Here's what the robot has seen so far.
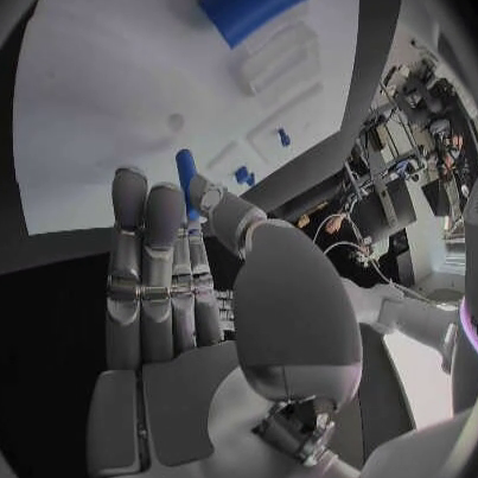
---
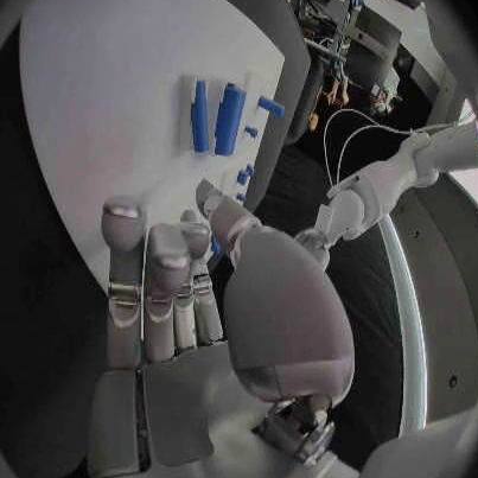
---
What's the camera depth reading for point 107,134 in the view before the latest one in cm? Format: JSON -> {"result_cm": 9.8}
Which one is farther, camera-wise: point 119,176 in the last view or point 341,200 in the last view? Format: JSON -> {"result": "point 341,200 in the last view"}
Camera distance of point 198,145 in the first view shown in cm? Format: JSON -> {"result_cm": 17.7}
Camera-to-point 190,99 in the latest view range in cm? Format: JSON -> {"result_cm": 12.3}
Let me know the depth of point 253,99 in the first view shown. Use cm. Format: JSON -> {"result_cm": 14.8}
